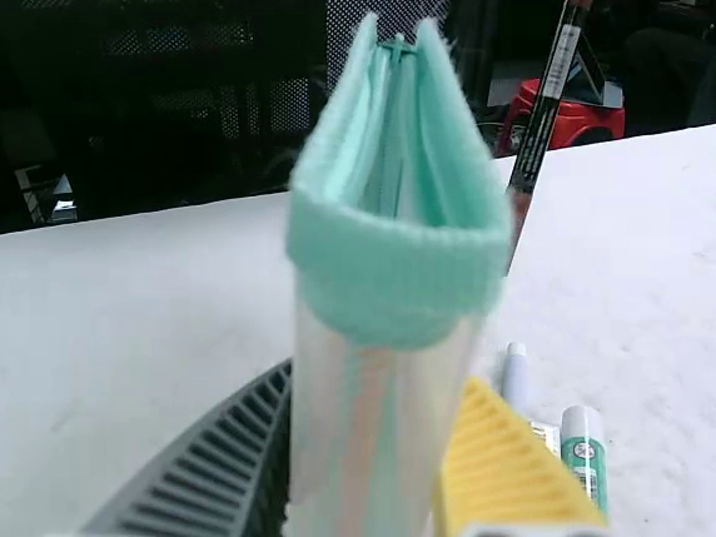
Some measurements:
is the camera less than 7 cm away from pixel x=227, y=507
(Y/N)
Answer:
N
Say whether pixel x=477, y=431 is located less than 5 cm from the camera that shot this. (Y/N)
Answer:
N
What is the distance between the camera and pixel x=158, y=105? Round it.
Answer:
The estimated depth of pixel x=158, y=105 from the camera is 57 cm.
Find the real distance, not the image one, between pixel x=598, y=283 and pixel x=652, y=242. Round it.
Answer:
The estimated distance from pixel x=652, y=242 to pixel x=598, y=283 is 8 cm.
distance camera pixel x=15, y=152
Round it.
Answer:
Looking through the camera, pixel x=15, y=152 is about 155 cm away.
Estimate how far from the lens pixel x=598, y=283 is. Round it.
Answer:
Pixel x=598, y=283 has a depth from the camera of 41 cm.
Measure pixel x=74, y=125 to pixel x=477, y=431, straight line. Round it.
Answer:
The estimated distance from pixel x=477, y=431 to pixel x=74, y=125 is 59 cm.
